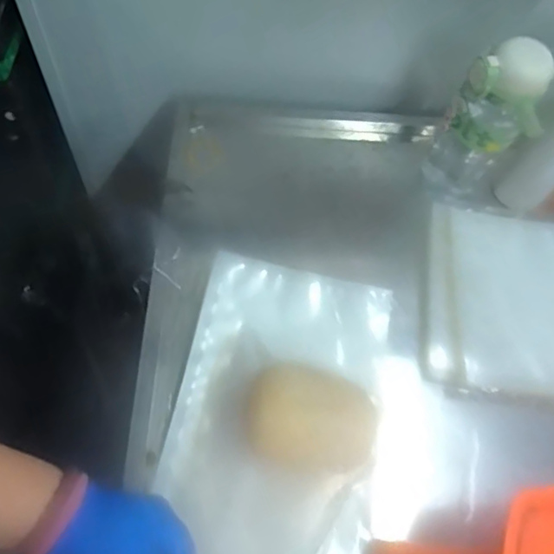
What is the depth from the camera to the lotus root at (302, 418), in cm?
50.5
